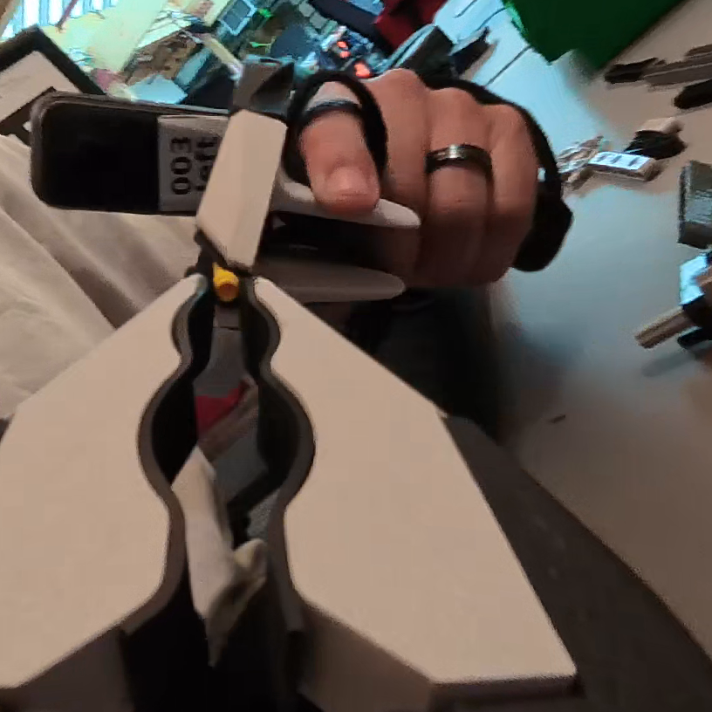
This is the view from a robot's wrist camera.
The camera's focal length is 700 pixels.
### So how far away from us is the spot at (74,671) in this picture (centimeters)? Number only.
6.1

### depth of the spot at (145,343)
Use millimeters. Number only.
106

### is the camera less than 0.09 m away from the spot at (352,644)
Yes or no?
Yes

